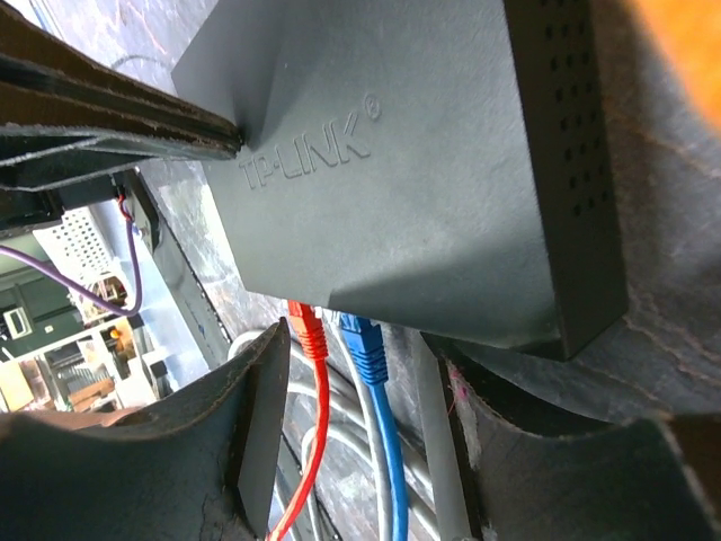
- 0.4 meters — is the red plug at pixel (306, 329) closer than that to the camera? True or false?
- True.
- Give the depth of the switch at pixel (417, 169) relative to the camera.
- The z-distance from the camera to the switch at pixel (417, 169) is 0.091 meters.
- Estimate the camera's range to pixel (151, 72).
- The estimated depth of pixel (151, 72) from the camera is 0.284 meters.
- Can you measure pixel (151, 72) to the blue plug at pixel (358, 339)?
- In the real scene, pixel (151, 72) and the blue plug at pixel (358, 339) are separated by 0.242 meters, point to point.
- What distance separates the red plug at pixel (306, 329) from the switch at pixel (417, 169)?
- The distance of the red plug at pixel (306, 329) from the switch at pixel (417, 169) is about 0.112 meters.
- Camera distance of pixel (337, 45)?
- Pixel (337, 45) appears at a camera distance of 0.097 meters.
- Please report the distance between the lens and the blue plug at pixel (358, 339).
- The blue plug at pixel (358, 339) appears at a camera distance of 0.153 meters.
